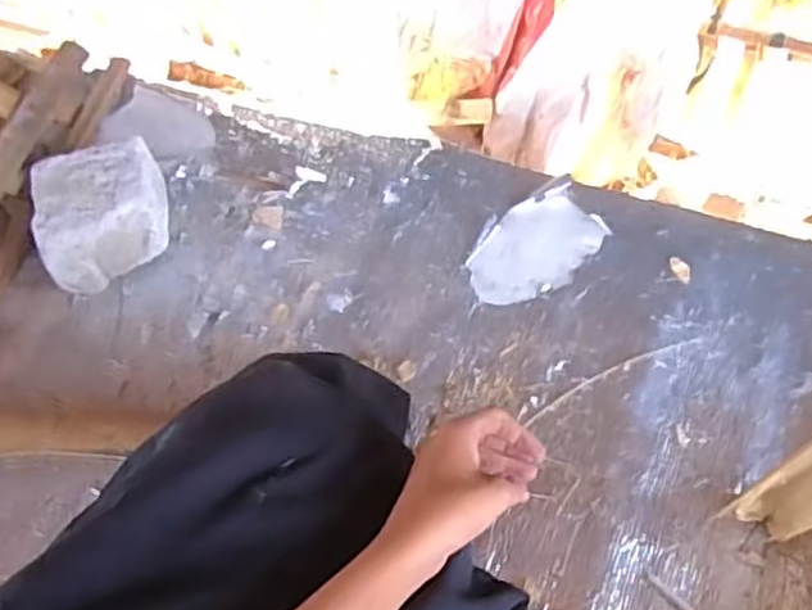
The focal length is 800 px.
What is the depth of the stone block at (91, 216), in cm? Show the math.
Endpoints: (94, 145), (94, 294)
Physical span ≈ 15.1 cm
Apparent span = 294 - 145 = 149 px
Distance = focal length × physical span / apparent span = 800 × 15.1 / 149 = 81.1 cm
